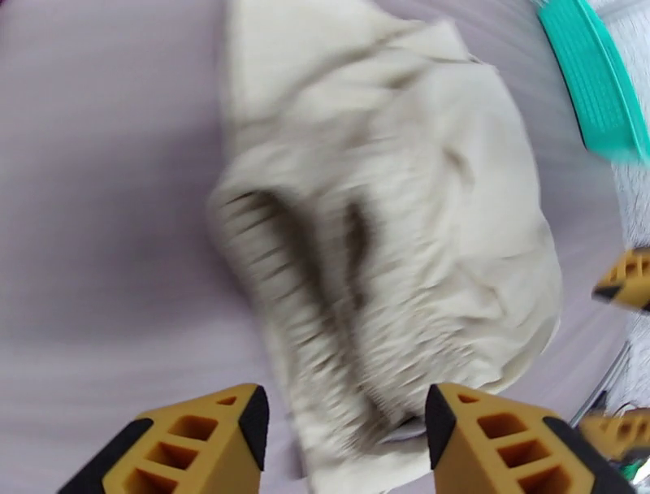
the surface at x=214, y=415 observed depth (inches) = 2.7
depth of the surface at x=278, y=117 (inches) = 7.2
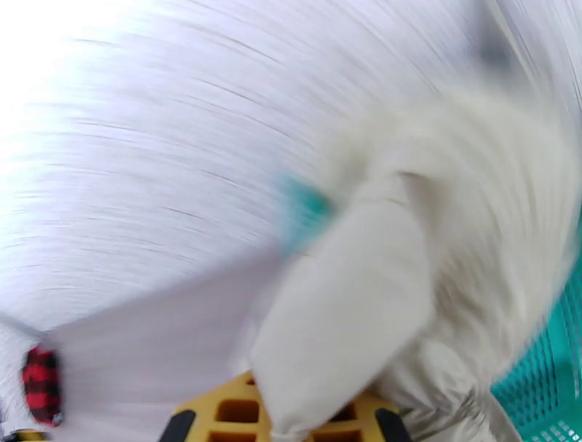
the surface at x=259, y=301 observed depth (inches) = 14.8
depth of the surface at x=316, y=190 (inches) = 11.1
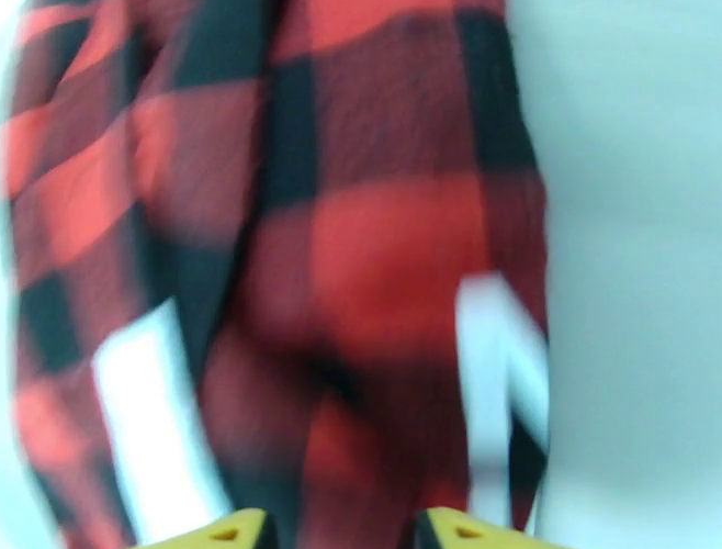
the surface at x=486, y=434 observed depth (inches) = 3.9
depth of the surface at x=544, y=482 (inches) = 3.9
